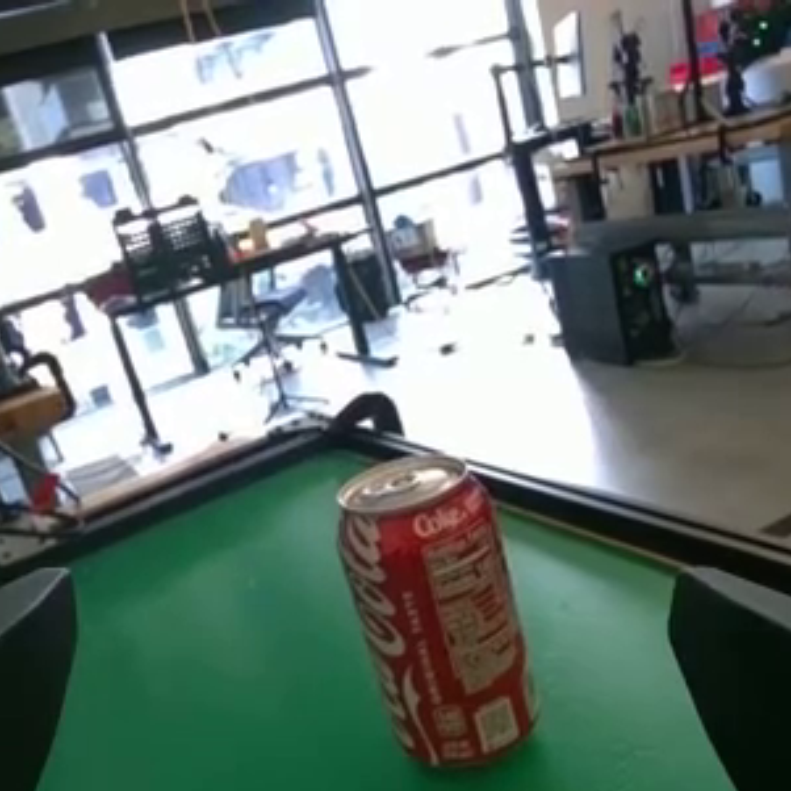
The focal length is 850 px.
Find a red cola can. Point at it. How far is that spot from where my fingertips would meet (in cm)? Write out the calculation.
Where the fingertips would meet: at (403, 620), depth ≈ 10.9 cm
Red cola can: at (440, 610), depth ≈ 31.8 cm
Ahead = object depth − fingertip depth = 31.8 − 10.9 = 20.9 cm
Right of the fingertips ≈ 3.4 cm
Down from the fingertips ≈ 3.2 cm
Total distance = √(ahead² + right² + down²) = √(20.9² + 3.4² + 3.2²) = 21.4 cm
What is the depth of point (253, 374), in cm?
433.0
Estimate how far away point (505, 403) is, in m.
3.257
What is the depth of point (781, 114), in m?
2.807
